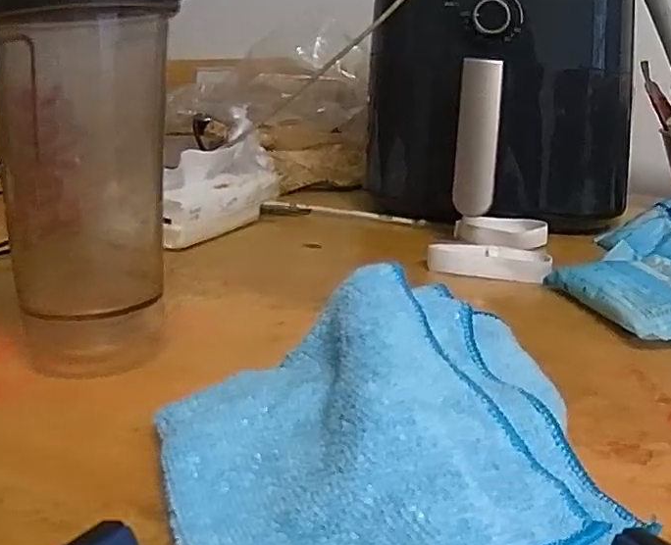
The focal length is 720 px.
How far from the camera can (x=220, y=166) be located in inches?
25.26

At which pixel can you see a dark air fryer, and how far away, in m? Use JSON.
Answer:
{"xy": [497, 74], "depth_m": 0.575}

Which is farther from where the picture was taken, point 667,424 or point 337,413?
point 667,424

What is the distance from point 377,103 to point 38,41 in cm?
45.2

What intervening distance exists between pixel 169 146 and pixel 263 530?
0.867m

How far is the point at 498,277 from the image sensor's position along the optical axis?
20.24 inches

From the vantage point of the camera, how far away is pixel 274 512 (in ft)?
0.731

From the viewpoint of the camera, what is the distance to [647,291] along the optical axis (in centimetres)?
42.3

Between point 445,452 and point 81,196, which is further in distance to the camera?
point 81,196

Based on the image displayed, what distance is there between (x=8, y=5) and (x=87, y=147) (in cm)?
7.3

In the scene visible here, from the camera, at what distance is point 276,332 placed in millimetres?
407

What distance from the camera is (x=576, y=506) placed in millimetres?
228

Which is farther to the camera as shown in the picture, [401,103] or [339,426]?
[401,103]

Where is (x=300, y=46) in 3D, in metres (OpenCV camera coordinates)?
(-0.048, -0.300, 0.933)

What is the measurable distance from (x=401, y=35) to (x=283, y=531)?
532 mm

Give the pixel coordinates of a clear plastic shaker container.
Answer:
(83, 183)

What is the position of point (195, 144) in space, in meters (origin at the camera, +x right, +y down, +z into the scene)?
(-0.192, -0.178, 0.983)

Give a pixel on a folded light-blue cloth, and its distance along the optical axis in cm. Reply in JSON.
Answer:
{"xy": [381, 458], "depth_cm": 21.8}

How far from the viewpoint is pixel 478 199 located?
0.591 metres

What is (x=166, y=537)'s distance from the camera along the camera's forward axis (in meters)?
0.227
